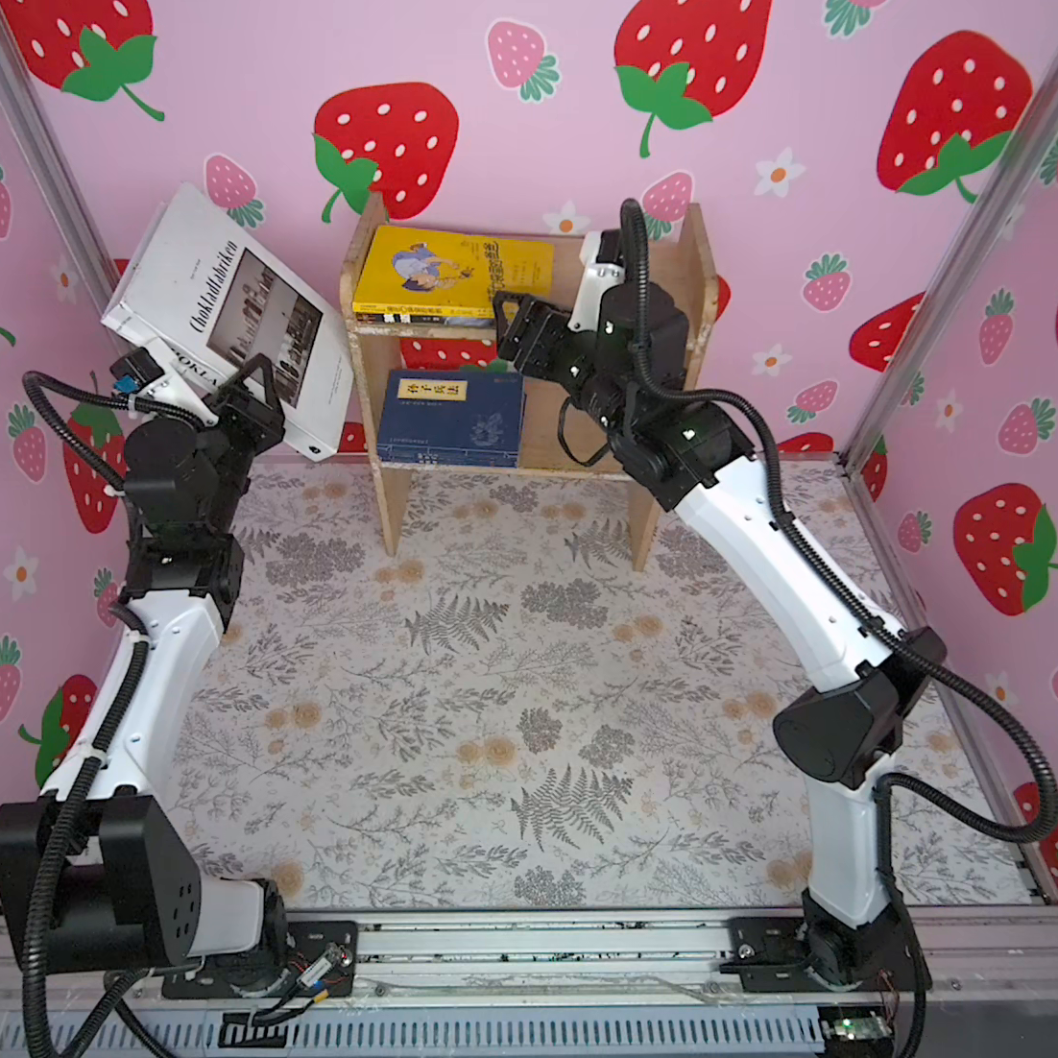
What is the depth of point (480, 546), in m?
1.12
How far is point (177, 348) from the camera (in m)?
0.65
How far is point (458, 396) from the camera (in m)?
0.94
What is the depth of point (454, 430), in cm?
91.7
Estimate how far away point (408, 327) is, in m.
0.78
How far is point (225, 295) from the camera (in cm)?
70.7
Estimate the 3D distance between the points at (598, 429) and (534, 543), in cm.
53.0
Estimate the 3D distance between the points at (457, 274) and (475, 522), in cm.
45.8
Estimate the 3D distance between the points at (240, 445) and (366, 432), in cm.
26.0
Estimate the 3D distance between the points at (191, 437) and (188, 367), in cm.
14.8
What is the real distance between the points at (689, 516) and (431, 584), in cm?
58.4
